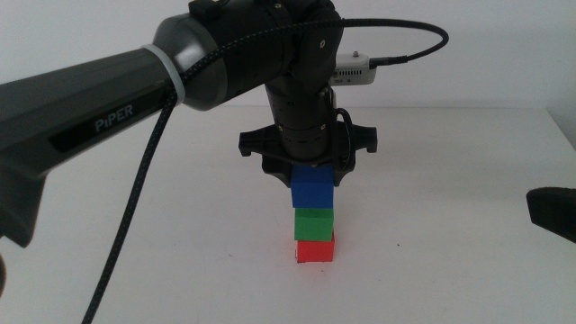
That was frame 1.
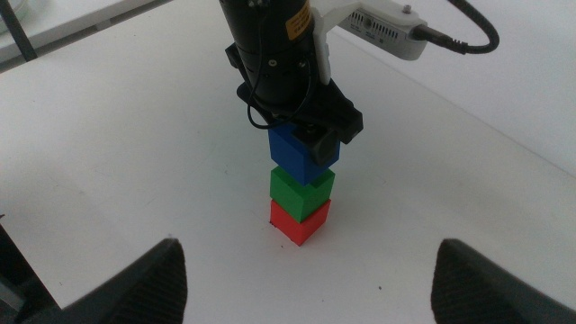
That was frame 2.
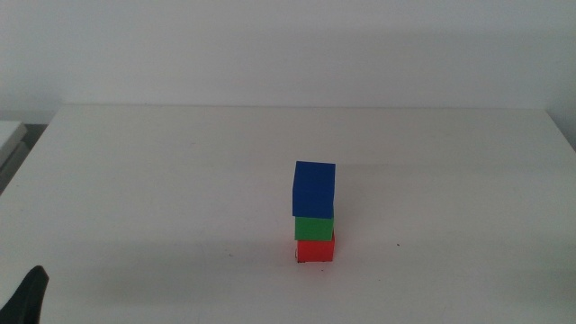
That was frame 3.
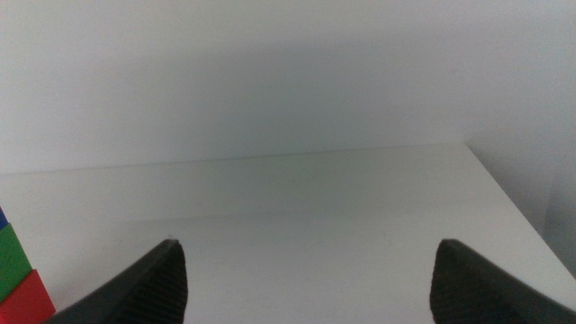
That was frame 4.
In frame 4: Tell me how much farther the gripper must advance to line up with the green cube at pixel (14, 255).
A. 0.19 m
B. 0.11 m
A
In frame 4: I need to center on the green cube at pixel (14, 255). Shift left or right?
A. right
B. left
B
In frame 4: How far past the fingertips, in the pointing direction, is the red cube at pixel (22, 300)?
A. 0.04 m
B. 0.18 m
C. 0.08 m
B
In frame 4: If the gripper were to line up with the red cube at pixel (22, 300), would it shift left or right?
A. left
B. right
A
